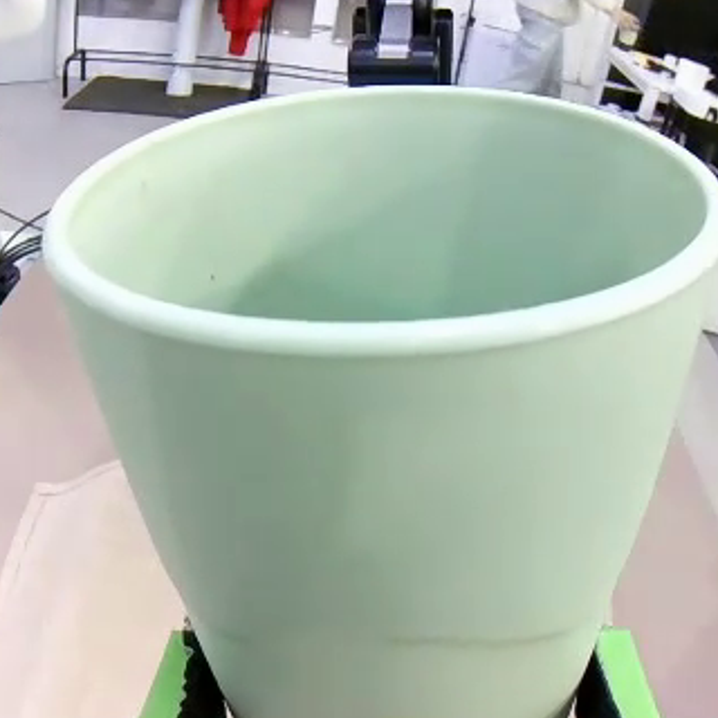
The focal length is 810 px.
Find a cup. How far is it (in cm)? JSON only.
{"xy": [391, 413], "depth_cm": 6.3}
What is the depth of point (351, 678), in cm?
9.2
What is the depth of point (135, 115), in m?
3.58
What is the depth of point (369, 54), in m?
0.25
